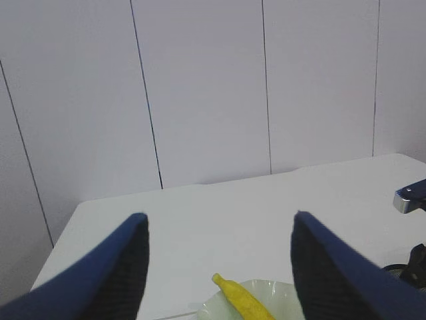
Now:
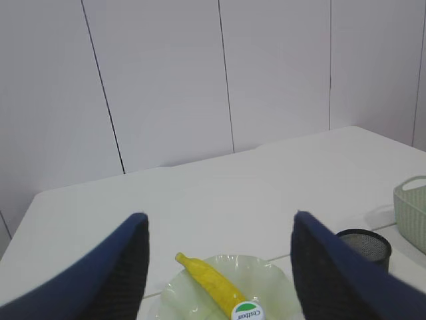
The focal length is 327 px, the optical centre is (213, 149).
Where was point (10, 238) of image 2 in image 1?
[52, 246]
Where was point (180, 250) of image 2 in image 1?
[217, 271]
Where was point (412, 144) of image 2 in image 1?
out of view
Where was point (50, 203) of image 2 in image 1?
[92, 213]
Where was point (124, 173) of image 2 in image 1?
[162, 188]
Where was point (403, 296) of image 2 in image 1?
on the gripper
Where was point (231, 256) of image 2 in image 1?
[269, 282]
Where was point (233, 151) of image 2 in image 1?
[271, 172]
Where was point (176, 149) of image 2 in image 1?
[213, 167]
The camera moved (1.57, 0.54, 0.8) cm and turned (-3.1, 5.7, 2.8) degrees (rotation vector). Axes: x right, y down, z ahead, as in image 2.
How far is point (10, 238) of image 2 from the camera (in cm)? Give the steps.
Match in image 1: (52, 246)
Lens distortion: small
Without the rotation = (52, 246) rotated by (3.1, -5.7, -2.8) degrees = (17, 241)
Shift in x = 17 − 10 = 7 px, too small to triangulate
Depth by eye ≈ 109.3 cm
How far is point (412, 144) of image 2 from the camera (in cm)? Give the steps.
Match in image 1: out of view, so can't triangulate
Depth by eye ≈ 139.7 cm
